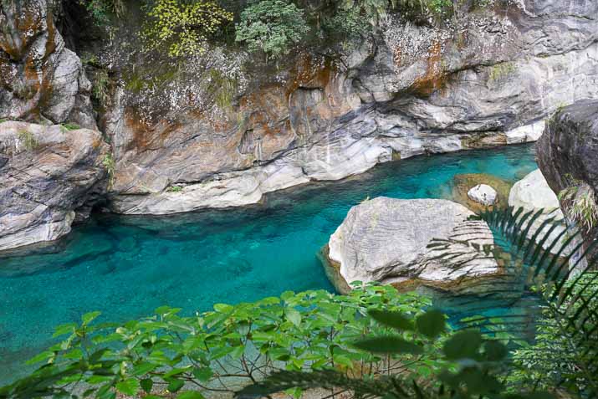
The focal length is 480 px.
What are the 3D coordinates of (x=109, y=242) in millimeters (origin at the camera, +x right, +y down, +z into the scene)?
(-3783, 855, 9701)

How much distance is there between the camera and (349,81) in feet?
38.7

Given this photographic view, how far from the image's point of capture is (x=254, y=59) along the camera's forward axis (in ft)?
35.0

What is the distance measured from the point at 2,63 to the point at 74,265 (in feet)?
12.0

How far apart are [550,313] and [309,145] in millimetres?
10507

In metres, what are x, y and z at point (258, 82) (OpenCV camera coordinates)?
(-0.89, -2.61, 10.83)

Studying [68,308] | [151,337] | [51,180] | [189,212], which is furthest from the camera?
[189,212]

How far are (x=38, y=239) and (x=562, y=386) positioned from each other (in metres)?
9.93

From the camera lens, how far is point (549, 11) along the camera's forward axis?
12.2 meters

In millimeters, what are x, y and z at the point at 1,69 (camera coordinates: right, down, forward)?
(-5026, -2187, 8324)

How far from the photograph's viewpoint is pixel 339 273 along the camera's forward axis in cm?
778

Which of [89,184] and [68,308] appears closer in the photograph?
[68,308]

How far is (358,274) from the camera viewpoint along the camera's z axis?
727cm

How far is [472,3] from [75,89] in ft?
30.5

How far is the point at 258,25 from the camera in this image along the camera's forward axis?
31.2 feet

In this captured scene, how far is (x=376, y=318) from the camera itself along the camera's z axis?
2.76 ft

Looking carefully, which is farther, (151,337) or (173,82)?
(173,82)

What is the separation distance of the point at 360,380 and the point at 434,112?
40.5 ft

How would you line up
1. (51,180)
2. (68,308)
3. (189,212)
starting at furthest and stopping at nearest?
(189,212) → (51,180) → (68,308)

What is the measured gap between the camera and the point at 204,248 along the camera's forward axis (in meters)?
9.42

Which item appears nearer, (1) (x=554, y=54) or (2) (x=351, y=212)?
(2) (x=351, y=212)

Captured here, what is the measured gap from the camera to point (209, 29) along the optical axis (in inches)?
395

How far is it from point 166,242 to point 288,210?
2.74 metres
